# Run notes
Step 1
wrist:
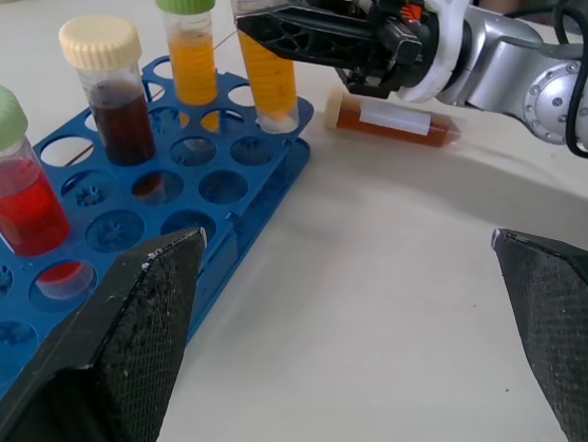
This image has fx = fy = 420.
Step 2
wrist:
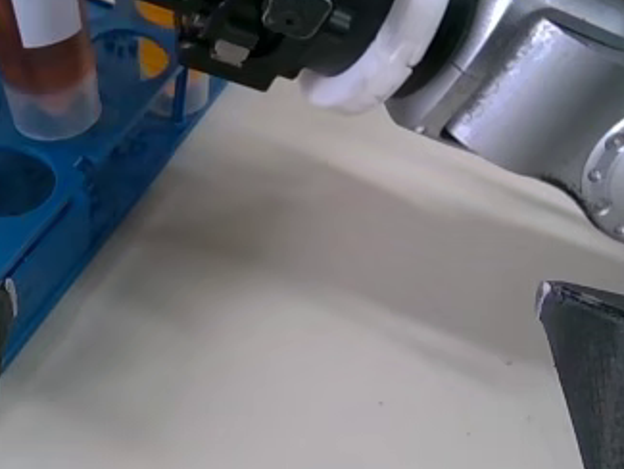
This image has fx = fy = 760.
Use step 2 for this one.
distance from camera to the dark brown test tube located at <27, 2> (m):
0.184
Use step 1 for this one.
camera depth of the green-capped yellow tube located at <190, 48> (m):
0.254
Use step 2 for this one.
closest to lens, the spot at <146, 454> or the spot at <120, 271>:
spot at <146, 454>
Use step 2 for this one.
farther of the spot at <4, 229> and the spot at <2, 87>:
spot at <2, 87>
